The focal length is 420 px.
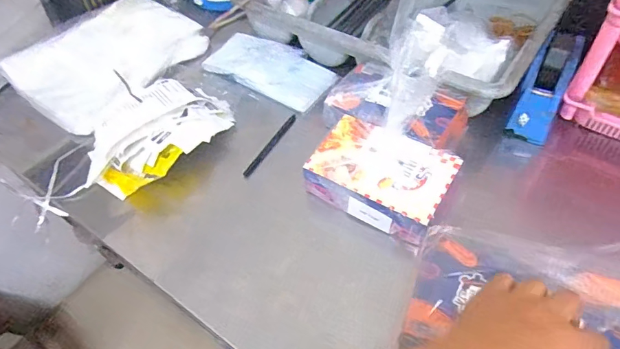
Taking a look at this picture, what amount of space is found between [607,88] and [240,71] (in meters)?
0.601

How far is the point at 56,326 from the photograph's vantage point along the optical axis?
1.382 metres

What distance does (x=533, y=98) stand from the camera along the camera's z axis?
0.589 m

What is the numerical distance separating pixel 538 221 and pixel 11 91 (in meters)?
1.018

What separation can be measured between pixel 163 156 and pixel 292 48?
0.308m

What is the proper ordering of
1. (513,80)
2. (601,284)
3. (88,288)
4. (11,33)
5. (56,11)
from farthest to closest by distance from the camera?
1. (88,288)
2. (56,11)
3. (11,33)
4. (513,80)
5. (601,284)

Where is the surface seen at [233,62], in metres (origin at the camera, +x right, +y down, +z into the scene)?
(-0.140, -0.205, 0.776)

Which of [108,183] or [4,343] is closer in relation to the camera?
[108,183]

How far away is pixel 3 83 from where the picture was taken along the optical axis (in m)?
0.813

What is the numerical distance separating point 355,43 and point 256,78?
187mm

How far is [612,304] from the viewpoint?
35.5 cm

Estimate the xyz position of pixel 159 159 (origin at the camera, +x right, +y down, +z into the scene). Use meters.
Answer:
(-0.221, -0.023, 0.620)

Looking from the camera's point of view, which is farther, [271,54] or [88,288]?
[88,288]

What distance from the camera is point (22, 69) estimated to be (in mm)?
815

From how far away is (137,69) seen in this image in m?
0.772

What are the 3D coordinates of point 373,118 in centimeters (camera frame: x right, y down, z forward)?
(9.0, -7.9, 59.8)

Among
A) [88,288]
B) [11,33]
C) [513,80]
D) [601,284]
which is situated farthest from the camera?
[88,288]

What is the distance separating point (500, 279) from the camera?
0.315 metres

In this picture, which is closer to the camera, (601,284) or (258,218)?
(601,284)

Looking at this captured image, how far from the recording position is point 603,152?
63.8cm

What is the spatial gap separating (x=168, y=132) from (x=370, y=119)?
0.296 m

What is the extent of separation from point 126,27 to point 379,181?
606 millimetres

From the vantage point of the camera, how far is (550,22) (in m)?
0.640
